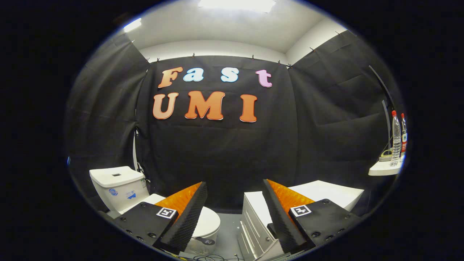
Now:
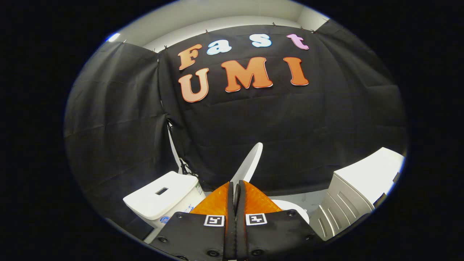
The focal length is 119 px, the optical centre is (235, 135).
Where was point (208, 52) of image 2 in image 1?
[184, 78]
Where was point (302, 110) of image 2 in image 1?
[243, 142]
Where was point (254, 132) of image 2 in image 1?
[199, 155]
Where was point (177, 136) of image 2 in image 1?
[140, 143]
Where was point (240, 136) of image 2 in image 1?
[187, 156]
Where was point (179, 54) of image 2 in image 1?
[163, 72]
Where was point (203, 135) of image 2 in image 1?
[159, 148]
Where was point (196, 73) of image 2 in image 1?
[168, 95]
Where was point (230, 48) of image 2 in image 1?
[201, 78]
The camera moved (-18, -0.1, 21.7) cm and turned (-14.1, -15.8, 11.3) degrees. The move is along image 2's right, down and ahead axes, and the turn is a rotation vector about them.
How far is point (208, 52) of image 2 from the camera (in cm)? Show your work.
Match in image 1: (184, 78)
Lens distortion: too large to triangulate
Estimated depth ≈ 88.7 cm
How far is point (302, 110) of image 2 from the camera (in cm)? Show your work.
Match in image 1: (243, 142)
Lens distortion: too large to triangulate
Estimated depth ≈ 85.4 cm
